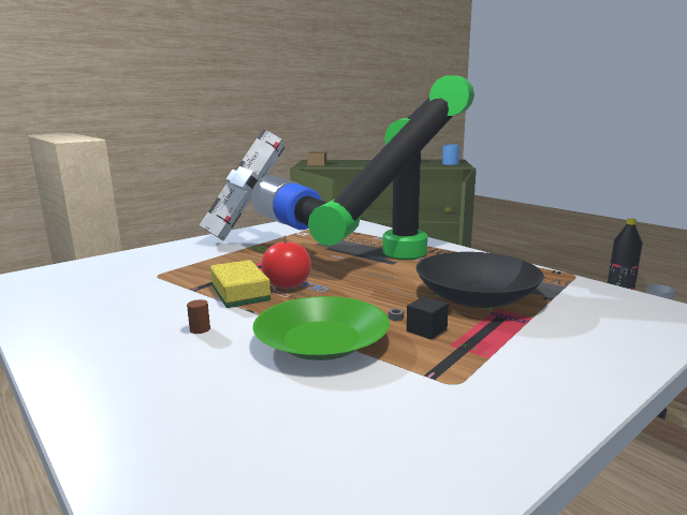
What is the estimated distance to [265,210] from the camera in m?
0.792

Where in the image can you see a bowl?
[479,278]

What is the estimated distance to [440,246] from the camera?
2.862 ft

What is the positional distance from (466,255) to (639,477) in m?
1.331

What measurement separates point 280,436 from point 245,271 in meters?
0.308

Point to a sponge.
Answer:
(239, 283)

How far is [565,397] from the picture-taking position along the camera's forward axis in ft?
1.437

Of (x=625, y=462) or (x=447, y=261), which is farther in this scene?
(x=625, y=462)

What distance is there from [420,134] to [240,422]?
0.463m

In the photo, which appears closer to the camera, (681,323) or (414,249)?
(681,323)

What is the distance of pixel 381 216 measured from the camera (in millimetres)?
2649

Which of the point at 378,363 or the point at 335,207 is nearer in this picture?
the point at 378,363

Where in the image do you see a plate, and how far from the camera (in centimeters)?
(321, 326), 56.7 centimeters

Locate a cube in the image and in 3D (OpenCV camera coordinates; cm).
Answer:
(427, 318), at (8.8, 6.3, 53.8)

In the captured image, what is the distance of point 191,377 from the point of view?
0.477 meters

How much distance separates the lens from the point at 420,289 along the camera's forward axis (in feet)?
2.239

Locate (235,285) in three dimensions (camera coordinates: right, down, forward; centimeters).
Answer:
(-13.1, 3.5, 62.5)

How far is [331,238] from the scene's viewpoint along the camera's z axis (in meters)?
0.687

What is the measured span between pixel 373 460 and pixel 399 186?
0.491 metres

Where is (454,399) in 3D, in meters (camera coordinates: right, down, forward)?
(0.094, 0.121, 0.437)

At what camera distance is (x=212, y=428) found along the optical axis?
1.323 feet
